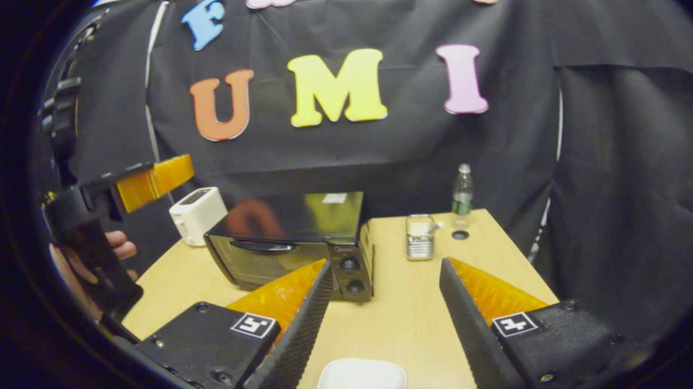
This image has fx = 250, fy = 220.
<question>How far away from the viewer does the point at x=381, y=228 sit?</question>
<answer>~73.9 cm</answer>
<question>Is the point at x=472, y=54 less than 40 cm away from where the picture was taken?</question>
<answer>no</answer>
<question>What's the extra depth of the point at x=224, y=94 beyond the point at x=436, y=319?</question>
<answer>~42.3 cm</answer>
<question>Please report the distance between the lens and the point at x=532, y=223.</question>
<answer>~89.6 cm</answer>
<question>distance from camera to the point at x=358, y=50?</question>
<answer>~73.3 cm</answer>
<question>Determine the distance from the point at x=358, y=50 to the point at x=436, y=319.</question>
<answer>~95.5 cm</answer>
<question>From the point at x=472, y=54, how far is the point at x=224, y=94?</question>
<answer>~100.8 cm</answer>
